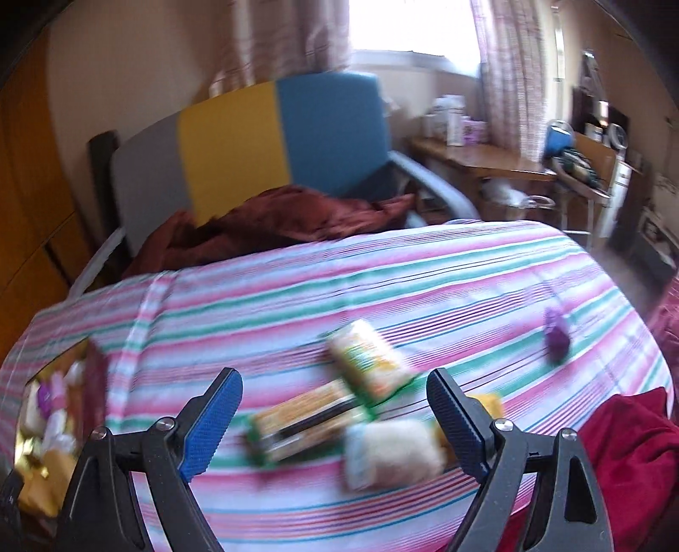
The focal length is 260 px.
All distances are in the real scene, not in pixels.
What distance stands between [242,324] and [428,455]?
0.874 ft

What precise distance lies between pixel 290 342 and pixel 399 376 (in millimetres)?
131

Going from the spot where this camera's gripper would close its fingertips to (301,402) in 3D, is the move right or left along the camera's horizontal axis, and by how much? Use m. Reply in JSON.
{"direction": "left", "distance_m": 0.030}

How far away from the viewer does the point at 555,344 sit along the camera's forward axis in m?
0.231

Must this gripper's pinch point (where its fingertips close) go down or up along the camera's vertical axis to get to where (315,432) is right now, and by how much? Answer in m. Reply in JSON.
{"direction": "down", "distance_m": 0.081}

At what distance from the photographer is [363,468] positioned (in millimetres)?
161

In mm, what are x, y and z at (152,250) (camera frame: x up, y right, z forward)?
(110, -438, 514)

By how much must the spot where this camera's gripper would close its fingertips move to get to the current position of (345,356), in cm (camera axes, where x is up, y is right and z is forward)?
(-2.4, 1.1, 13.1)

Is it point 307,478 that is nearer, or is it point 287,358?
point 307,478

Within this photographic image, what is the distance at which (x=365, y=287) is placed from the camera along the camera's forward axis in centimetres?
35.4

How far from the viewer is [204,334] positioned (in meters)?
0.318

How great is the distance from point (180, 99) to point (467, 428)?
4.373ft

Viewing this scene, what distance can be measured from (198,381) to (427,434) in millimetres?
249

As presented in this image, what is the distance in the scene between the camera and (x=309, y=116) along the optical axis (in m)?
0.724

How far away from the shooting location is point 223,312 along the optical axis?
345mm

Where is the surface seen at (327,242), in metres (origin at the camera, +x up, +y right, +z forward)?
(0.093, -0.011, 0.444)

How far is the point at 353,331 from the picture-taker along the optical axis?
282mm

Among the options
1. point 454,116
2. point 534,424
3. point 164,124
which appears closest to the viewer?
point 534,424

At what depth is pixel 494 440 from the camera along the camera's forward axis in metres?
0.061

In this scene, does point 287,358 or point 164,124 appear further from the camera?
point 164,124

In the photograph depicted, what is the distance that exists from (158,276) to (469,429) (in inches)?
21.29

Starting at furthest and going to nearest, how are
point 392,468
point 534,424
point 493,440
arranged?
point 534,424 > point 392,468 > point 493,440

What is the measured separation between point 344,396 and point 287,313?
0.478ft

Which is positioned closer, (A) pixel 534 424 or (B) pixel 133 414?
(A) pixel 534 424

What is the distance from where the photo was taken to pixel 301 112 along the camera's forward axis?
0.716 m

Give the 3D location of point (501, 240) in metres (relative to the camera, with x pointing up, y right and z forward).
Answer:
(0.104, 0.316, 0.408)

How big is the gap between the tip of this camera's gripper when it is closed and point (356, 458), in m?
0.094
